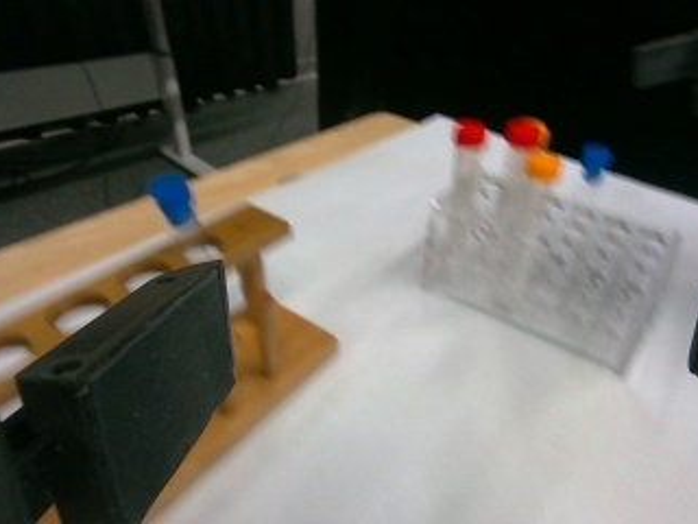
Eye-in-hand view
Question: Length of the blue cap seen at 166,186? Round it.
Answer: ~0.02 m

